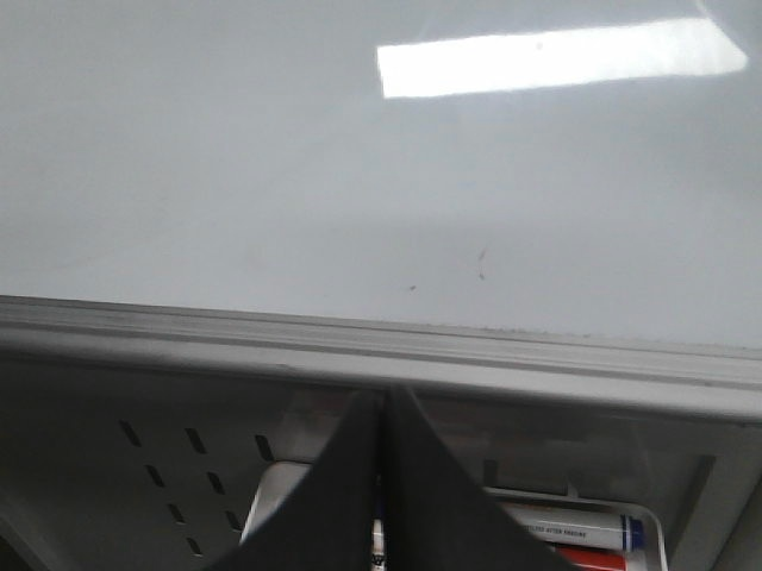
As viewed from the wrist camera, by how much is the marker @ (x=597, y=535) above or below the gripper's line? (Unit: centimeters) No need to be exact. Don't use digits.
twelve centimetres down
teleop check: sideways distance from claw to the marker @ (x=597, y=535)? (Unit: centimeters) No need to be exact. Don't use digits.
nine centimetres right
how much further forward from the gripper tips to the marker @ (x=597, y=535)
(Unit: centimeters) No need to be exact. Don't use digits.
ten centimetres
